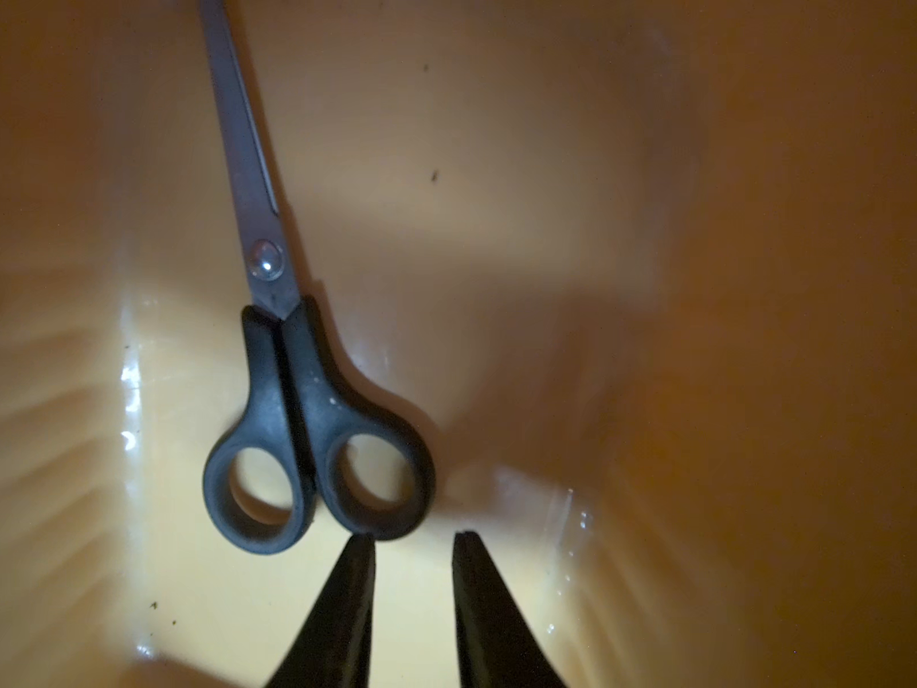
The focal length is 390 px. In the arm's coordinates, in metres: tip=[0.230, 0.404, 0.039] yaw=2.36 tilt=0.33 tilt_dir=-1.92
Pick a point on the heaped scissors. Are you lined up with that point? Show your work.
Heaped scissors: at (306, 411)
Where the gripper would land: (420, 510)
Error right in the picture ≈ -0.034 m
Error up in the picture ≈ 0.027 m
Picture right, in the arm's axes = (cos(yaw), sin(yaw)) = (cos(2.36), sin(2.36)) = (-0.710, 0.704)
Picture up, in the arm's axes = (-sin(yaw), cos(yaw)) = (-0.704, -0.710)
Move = error right × picture right + error up × picture up = -0.034 × (-0.710, 0.704) + 0.027 × (-0.704, -0.710) = (0.005, -0.043) m
Goal = tip + move = (0.230, 0.404) + (0.005, -0.043) = (0.235, 0.361) m
Length of the move = √(0.005² + (-0.043)²) = 0.043 m
Lined up (within 0.02 m)? 0.043 ≥ 0.02, so no
